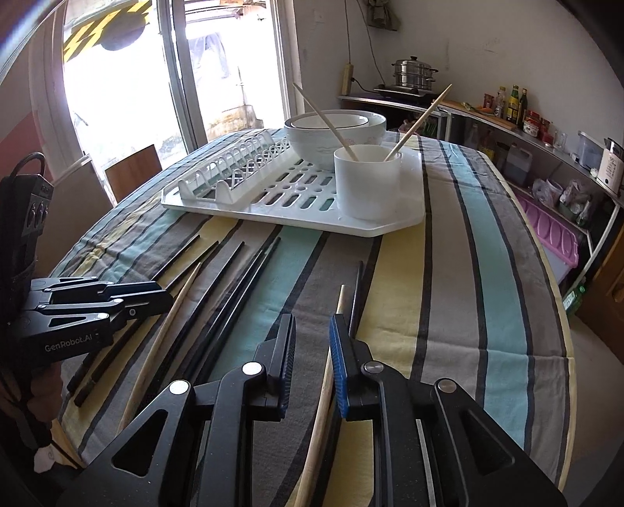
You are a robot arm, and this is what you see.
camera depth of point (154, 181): 44 cm
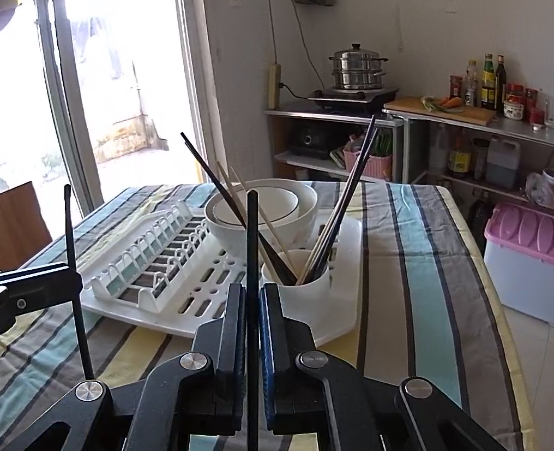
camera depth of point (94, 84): 213 cm
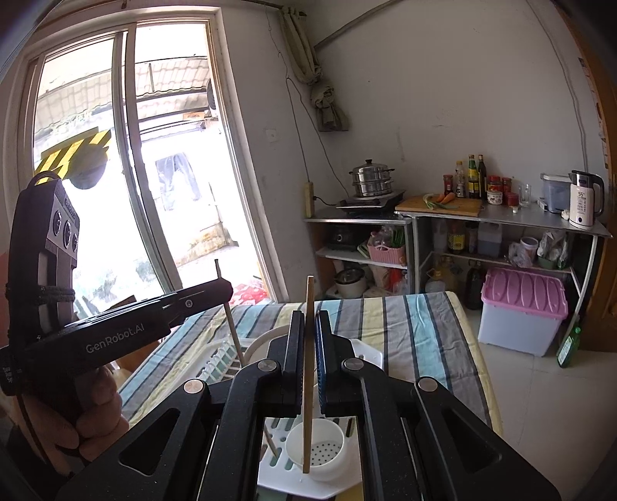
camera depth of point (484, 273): 116 cm
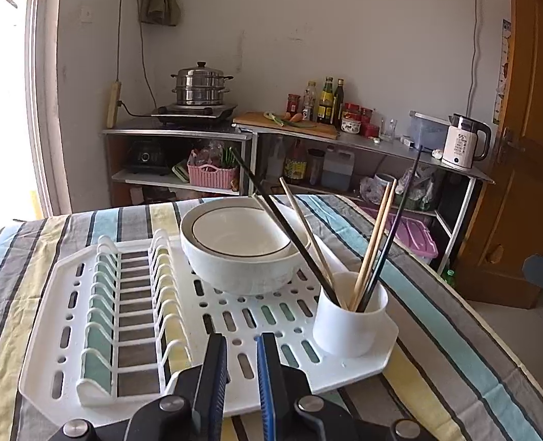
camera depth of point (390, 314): 37 cm
